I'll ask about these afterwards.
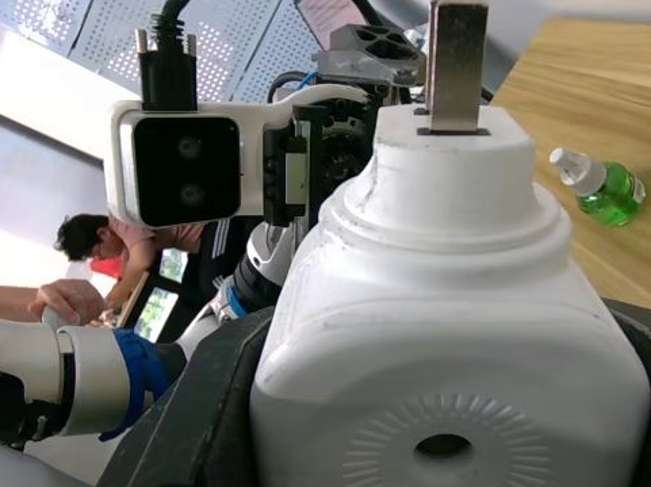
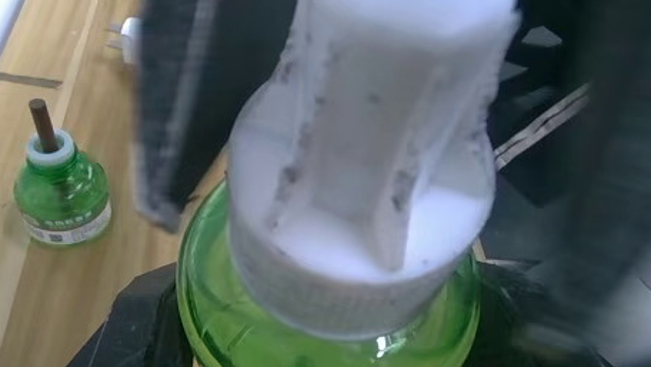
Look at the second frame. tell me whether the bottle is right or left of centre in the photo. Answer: left
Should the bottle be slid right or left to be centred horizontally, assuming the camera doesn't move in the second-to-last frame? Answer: left
